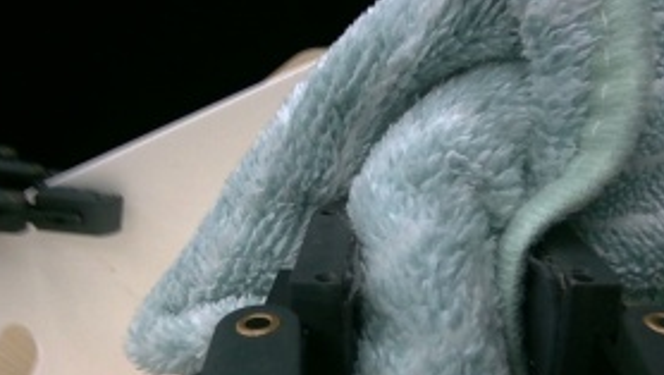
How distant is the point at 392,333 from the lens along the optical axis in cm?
7.9

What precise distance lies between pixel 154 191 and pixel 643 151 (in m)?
0.252

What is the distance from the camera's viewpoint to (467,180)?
8.2cm

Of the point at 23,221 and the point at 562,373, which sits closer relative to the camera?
the point at 562,373

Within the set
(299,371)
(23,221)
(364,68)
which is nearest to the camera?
(299,371)

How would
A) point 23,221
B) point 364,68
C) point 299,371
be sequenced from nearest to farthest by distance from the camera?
point 299,371 < point 364,68 < point 23,221

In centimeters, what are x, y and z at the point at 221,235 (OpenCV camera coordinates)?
(-1.9, 0.8, 9.4)

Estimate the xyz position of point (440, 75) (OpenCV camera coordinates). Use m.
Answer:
(0.018, -0.018, 0.084)

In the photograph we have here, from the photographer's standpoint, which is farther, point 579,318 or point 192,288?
point 192,288

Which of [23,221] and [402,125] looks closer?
[402,125]

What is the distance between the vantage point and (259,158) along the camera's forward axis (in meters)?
0.089

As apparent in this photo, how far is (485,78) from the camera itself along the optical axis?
3.25 inches

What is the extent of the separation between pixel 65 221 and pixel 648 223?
270 mm

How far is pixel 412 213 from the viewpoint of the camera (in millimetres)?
82

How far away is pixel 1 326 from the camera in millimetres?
260

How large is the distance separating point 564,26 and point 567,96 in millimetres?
10

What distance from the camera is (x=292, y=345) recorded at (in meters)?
0.067

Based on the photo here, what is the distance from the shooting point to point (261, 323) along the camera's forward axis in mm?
73

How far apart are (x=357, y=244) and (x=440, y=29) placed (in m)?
0.037

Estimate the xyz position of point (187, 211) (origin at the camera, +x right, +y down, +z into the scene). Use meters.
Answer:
(-0.077, 0.013, 0.291)

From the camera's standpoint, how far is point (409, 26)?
80mm

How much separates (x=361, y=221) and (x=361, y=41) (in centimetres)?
2.9

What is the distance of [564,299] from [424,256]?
0.021 m
